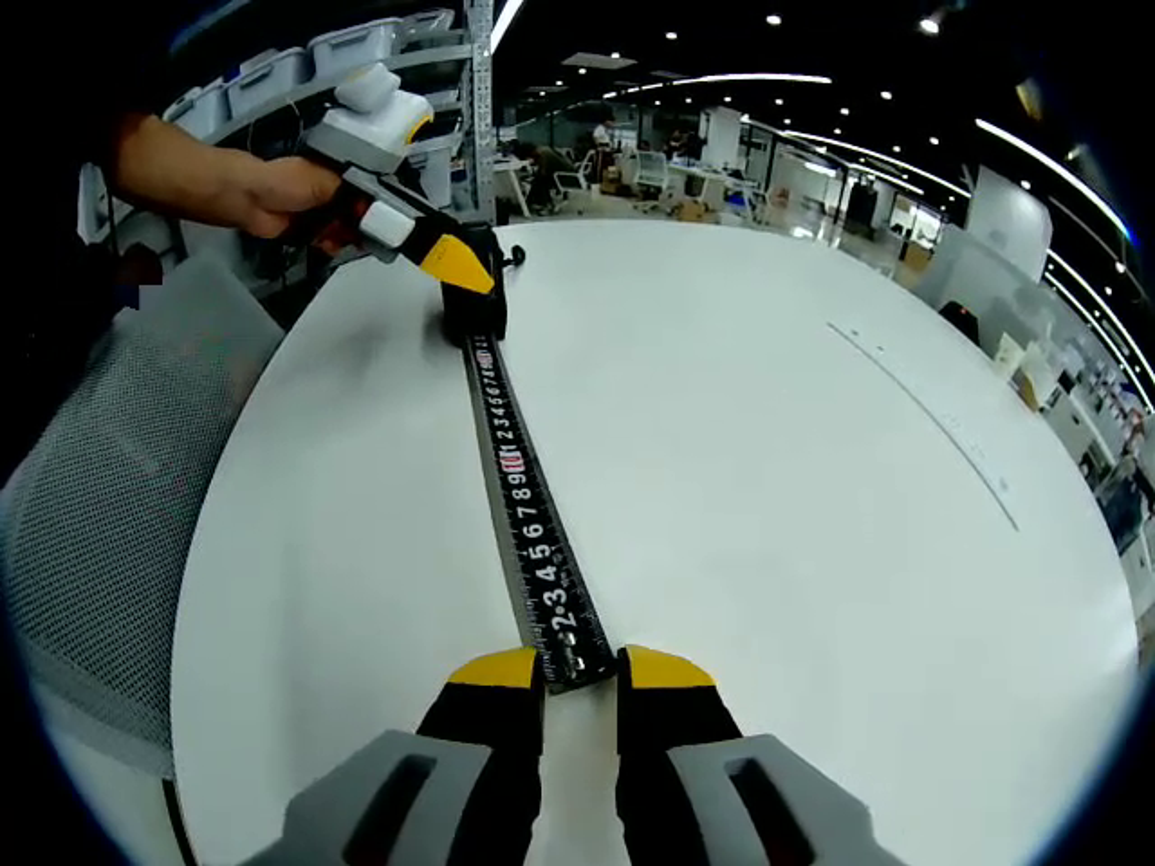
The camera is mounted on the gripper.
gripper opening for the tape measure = 2.5 cm
